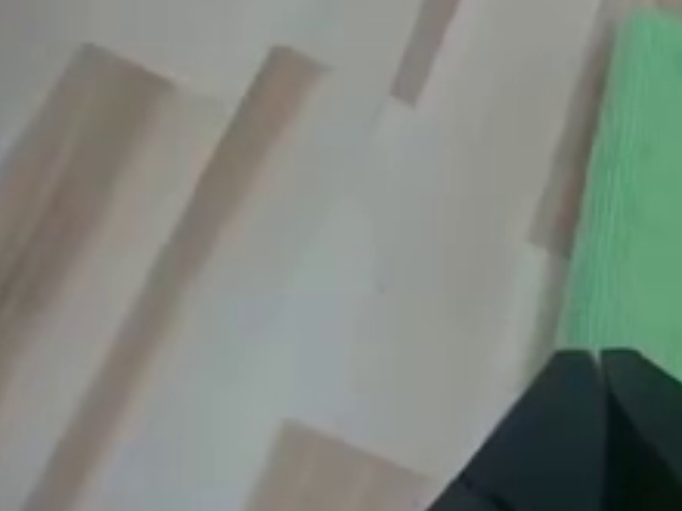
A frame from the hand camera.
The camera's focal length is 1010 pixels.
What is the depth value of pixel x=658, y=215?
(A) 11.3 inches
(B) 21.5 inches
A
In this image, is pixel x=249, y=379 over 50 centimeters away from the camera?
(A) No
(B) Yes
A
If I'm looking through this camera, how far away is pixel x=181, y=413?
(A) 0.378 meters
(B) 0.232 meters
B
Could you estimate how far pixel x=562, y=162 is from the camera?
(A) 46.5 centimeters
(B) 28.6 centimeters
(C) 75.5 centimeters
B
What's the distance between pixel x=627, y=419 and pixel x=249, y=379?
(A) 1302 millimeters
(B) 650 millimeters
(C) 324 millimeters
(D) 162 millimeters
D
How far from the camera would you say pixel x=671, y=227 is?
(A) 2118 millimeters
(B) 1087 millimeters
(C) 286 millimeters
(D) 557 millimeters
C
